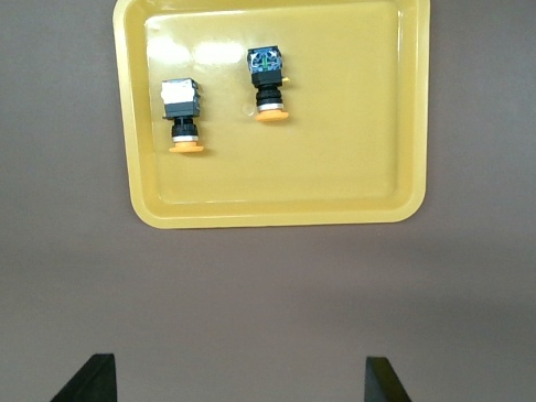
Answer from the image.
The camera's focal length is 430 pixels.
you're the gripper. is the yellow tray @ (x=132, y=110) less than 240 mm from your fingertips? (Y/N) N.
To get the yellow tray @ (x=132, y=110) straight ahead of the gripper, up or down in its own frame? Up.
